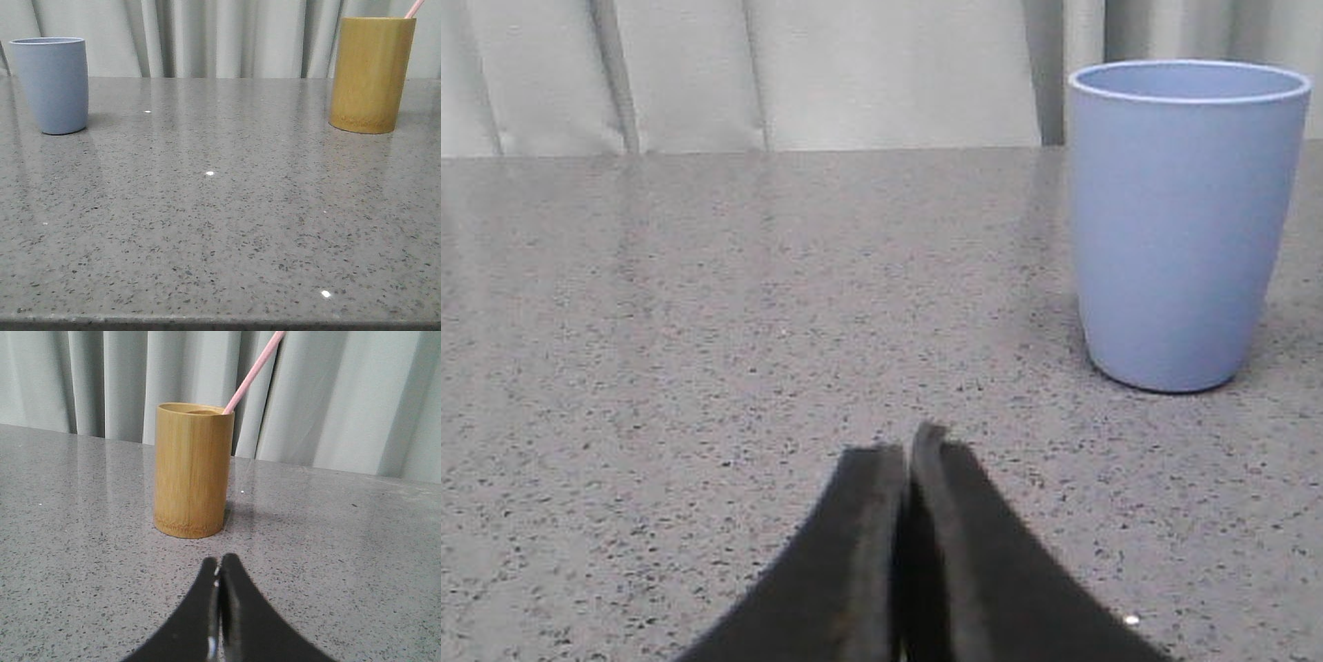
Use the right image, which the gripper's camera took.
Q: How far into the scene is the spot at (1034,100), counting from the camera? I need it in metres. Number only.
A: 0.673
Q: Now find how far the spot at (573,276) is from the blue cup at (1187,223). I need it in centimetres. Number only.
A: 28.8
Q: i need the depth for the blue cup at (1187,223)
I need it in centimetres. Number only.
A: 30.2
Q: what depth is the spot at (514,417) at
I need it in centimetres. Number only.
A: 33.7
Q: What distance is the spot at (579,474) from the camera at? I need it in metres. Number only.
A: 0.303
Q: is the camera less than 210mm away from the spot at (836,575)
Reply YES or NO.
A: YES.
